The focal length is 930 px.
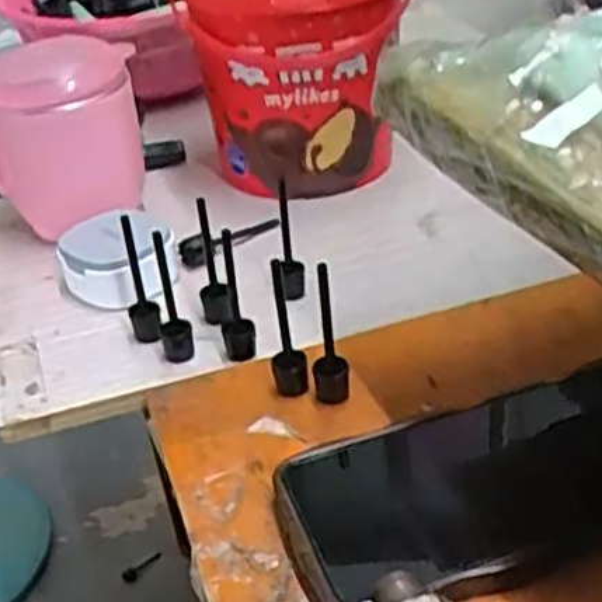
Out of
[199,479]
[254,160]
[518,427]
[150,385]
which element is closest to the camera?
[199,479]

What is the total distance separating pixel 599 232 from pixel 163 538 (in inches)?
43.39

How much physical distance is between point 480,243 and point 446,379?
0.447 ft

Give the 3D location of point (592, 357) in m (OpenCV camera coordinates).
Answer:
(0.119, 0.023, 0.379)

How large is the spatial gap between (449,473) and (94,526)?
942 millimetres

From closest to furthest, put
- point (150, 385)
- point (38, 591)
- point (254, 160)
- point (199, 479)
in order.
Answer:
point (199, 479), point (150, 385), point (254, 160), point (38, 591)

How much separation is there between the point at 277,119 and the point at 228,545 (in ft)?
0.867

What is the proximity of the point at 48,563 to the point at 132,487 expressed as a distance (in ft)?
0.509

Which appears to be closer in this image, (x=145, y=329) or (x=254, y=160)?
(x=145, y=329)

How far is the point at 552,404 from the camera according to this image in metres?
0.481

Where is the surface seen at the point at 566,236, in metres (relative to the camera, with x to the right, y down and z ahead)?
(0.071, -0.017, 0.249)

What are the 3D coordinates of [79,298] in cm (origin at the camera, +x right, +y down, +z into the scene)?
(-11.2, -0.1, 47.2)

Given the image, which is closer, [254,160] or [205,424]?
[205,424]

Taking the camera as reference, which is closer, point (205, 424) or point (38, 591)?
point (205, 424)

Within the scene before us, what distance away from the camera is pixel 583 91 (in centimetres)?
27.0

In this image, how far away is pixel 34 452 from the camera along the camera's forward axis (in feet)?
4.383

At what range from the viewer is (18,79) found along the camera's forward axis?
482 millimetres

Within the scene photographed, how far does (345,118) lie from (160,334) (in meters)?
0.174

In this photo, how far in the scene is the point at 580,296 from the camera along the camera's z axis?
43.3 centimetres

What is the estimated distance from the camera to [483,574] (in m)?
0.297

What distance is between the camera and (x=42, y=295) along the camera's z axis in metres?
0.490

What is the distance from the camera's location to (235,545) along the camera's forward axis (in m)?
0.328

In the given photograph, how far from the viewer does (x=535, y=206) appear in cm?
26.1
